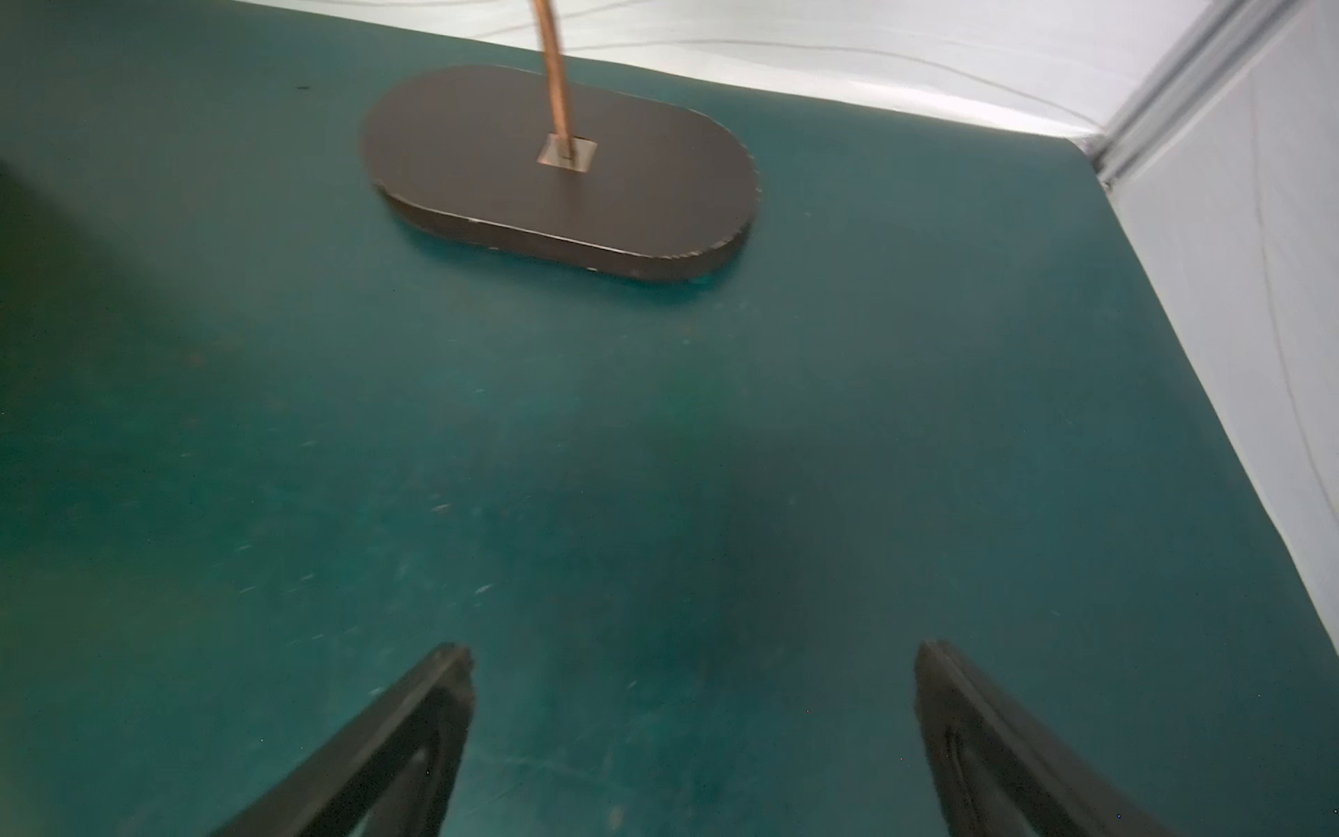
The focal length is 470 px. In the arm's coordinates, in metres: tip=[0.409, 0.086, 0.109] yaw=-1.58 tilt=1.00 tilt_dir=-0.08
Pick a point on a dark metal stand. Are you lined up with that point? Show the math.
Dark metal stand: at (566, 167)
Spot straight below the gripper: (652, 691)
Offset right in the image: about -0.060 m
Offset up in the image: about 0.239 m
Image right, in the arm's axes = (cos(yaw), sin(yaw)) = (cos(-1.58), sin(-1.58)) = (-0.009, -1.000)
Image up, in the arm's axes = (-sin(yaw), cos(yaw)) = (1.000, -0.009)
Move = offset right * image right + offset up * image up = -0.060 * (-0.009, -1.000) + 0.239 * (1.000, -0.009) = (0.240, 0.058) m
New position = tip + move = (0.409, 0.086) + (0.240, 0.058) = (0.649, 0.144) m
Length of the move = sqrt(0.240^2 + 0.058^2) = 0.247 m
Lined up (within 0.02 m)? 0.247 >= 0.02, so no
